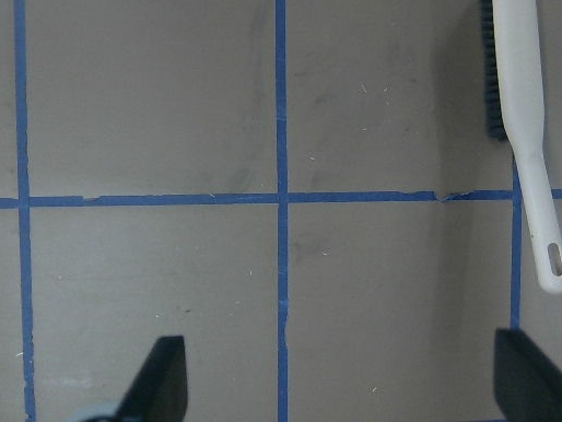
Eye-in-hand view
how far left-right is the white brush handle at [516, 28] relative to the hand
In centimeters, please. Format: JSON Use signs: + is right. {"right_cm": 18.1}
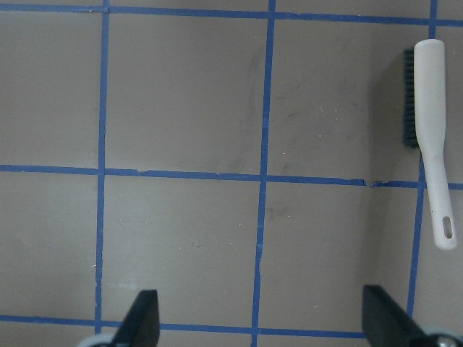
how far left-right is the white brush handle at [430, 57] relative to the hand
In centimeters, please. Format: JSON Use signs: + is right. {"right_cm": 24.6}
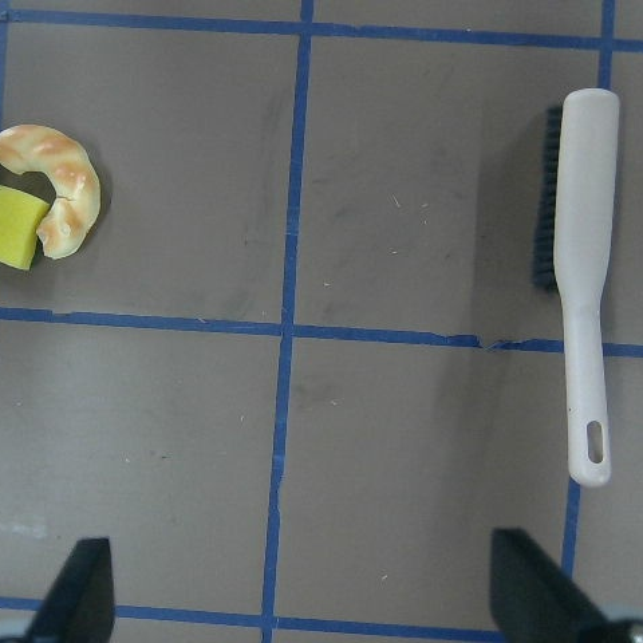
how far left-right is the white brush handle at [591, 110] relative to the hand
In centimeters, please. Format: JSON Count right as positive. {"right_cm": 22.6}
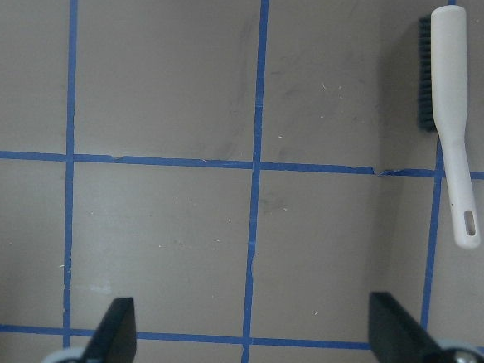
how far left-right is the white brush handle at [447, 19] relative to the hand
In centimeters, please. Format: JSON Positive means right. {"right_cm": 24.5}
